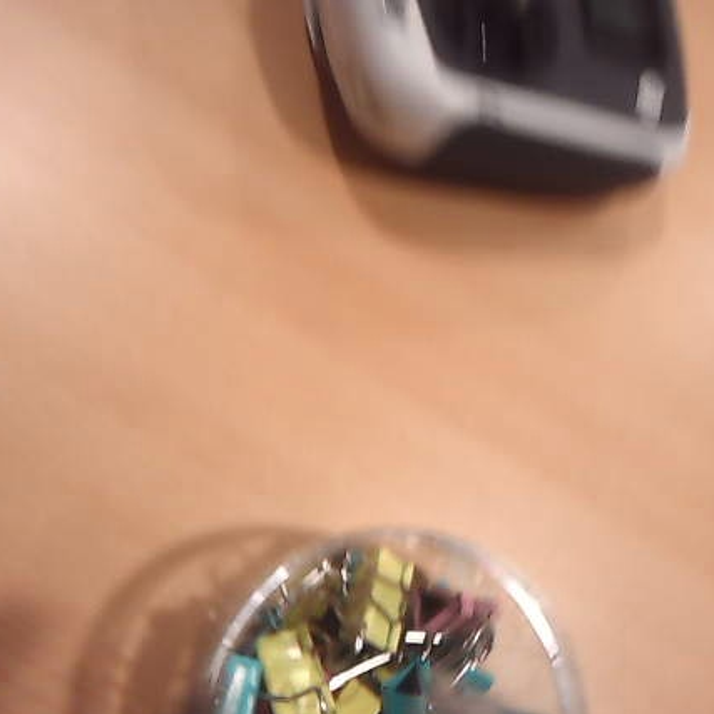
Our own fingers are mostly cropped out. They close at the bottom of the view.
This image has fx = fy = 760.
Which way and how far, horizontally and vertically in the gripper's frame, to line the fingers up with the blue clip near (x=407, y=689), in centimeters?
Shift 1.1 cm to the right and 9.1 cm down.

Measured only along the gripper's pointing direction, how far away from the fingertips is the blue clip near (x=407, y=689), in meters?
It's 0.080 m.

